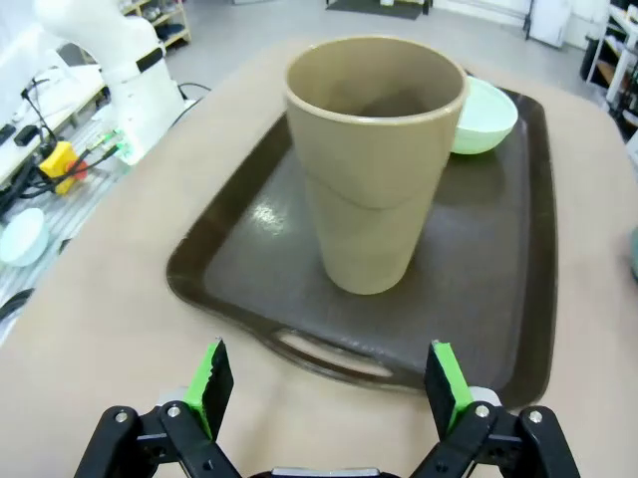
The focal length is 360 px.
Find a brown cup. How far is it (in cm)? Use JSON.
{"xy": [375, 102], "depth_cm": 19.7}
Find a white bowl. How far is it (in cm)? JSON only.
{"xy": [25, 236], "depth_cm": 46.3}
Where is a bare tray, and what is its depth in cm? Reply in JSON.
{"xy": [477, 288], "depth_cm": 26.2}
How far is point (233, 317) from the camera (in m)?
0.245
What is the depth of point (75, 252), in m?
0.313
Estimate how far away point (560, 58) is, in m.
2.428
